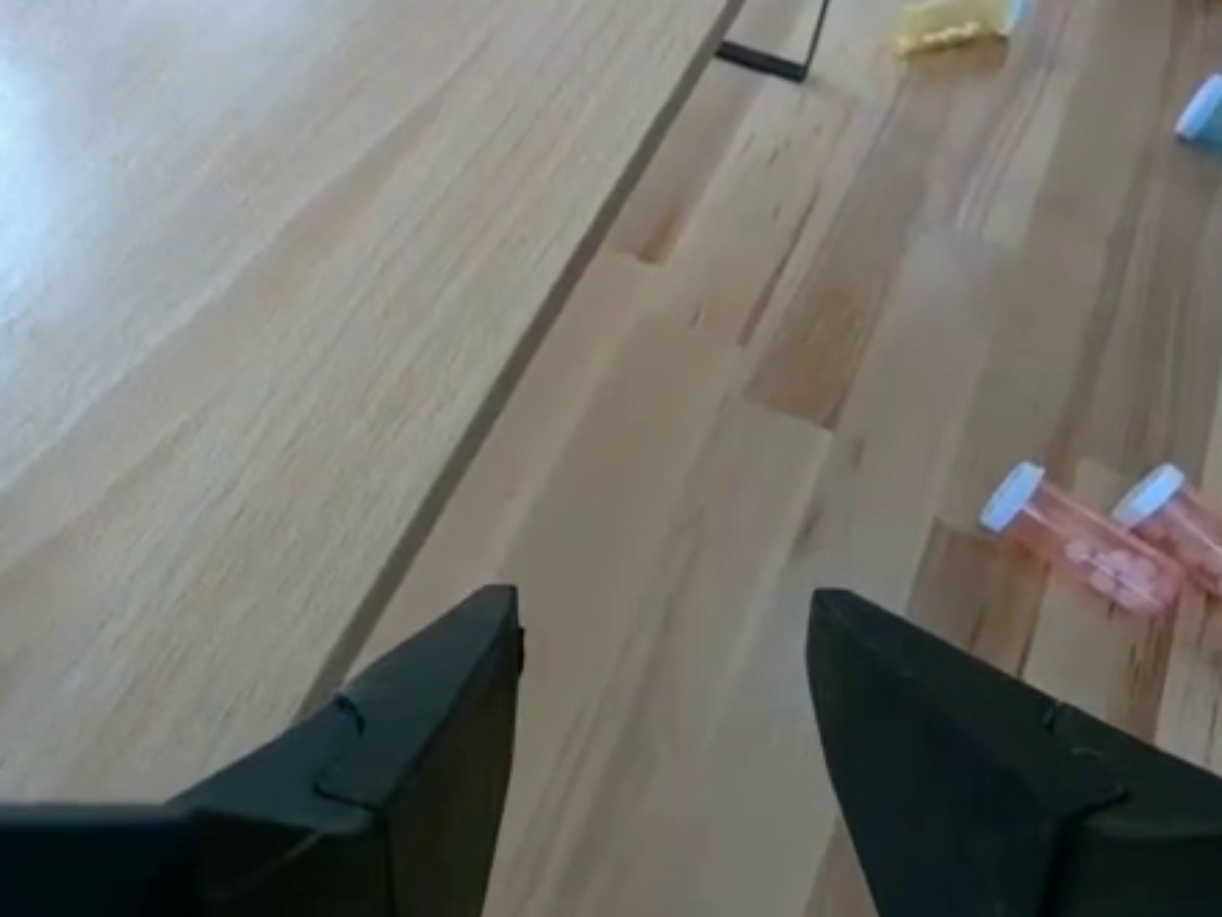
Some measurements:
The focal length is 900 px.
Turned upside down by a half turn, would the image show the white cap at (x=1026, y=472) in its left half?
yes
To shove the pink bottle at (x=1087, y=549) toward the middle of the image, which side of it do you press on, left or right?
right
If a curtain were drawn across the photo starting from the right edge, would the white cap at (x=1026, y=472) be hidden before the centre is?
yes
